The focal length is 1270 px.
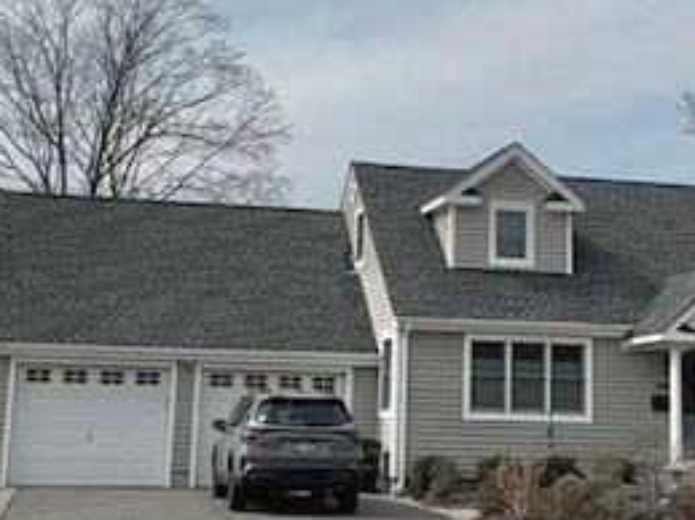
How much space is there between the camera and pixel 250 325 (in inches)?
942

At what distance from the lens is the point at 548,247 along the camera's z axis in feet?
79.7

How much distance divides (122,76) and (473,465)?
24149mm

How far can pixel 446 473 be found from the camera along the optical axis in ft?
67.1

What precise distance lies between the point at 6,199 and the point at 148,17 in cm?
1680

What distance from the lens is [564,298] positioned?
23390 mm

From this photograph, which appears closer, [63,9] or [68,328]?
[68,328]

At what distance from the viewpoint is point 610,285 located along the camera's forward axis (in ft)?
78.8

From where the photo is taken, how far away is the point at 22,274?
966 inches

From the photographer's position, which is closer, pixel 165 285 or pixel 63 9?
pixel 165 285

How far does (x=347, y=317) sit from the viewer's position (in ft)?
81.0

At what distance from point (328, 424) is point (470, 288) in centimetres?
608

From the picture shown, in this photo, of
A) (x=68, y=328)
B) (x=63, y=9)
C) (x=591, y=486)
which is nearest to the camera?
(x=591, y=486)

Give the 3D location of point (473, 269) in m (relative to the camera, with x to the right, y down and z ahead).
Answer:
(2.40, 0.18, 23.84)

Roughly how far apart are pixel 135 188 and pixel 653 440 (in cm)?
2368

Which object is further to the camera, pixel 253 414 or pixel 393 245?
pixel 393 245

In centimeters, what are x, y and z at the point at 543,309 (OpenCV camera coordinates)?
(359, 91, 2296)

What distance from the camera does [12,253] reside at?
25.3m

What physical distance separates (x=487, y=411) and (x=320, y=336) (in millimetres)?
3588

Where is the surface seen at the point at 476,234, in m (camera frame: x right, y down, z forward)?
(2.47, -0.48, 24.09)

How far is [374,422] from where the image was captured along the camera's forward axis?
2396 cm

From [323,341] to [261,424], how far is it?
610 cm

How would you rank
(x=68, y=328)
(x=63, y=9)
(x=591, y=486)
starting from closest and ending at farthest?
(x=591, y=486)
(x=68, y=328)
(x=63, y=9)
